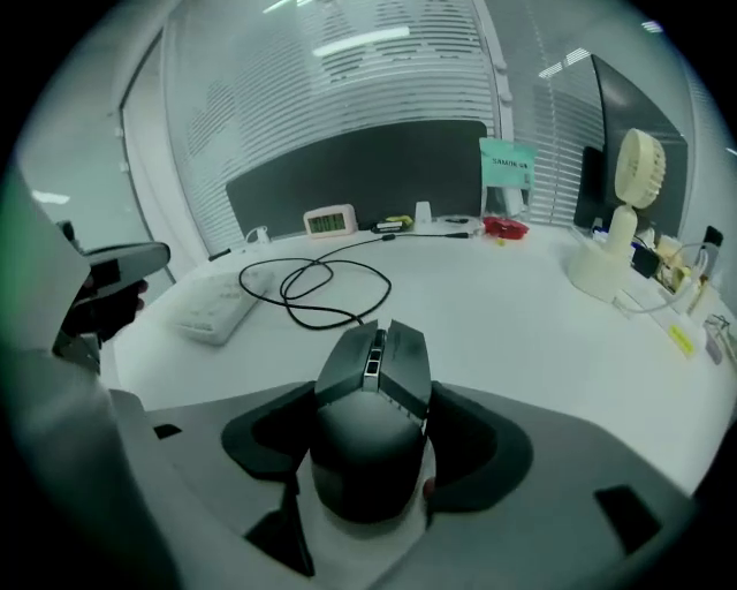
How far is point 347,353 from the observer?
4.03 inches

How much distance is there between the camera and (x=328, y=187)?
1.395 ft

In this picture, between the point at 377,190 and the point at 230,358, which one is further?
the point at 377,190

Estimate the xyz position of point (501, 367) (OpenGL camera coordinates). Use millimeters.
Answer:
(100, -55, -108)

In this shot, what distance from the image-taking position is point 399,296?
7.78 inches

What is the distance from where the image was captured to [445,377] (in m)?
0.113

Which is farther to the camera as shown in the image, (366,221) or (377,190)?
(366,221)

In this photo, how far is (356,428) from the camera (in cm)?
7.1

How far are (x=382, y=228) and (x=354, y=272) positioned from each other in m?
0.184

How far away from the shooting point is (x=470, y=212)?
0.382 m

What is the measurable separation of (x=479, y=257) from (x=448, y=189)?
23.2cm

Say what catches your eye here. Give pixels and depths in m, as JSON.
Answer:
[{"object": "dark grey computer mouse", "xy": [371, 425], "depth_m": 0.071}]

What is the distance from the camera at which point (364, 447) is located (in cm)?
6.5

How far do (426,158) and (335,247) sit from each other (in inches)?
11.85

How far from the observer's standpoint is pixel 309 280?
0.871ft

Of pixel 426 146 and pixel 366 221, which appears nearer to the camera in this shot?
pixel 426 146

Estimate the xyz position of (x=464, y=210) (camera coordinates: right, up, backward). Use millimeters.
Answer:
(238, 211, -383)

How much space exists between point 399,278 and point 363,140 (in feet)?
1.226
